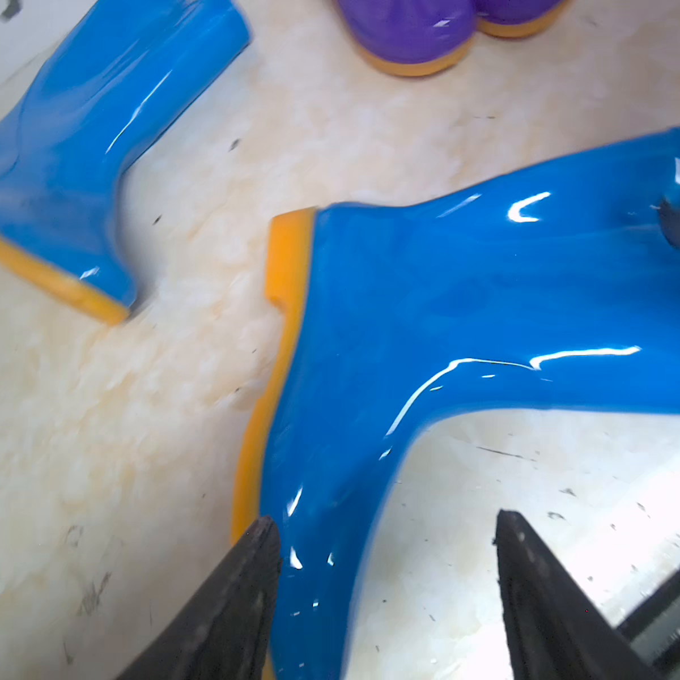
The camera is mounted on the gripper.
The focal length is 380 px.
If a robot that mixes up left and right were told to grab the one on the right in this view, which of the creased purple boot near column 412, row 36 or the blue rubber boot near column 26, row 190 would it grab? Answer: the blue rubber boot
Which side of the blue rubber boot near column 26, row 190 do I put my fingers on to slide it farther from the gripper, right or left, in the camera view? Answer: right
With a dark bar growing down from the image's top, would the creased purple boot near column 412, row 36 stay uncovered longer than the blue rubber boot near column 26, row 190? Answer: no
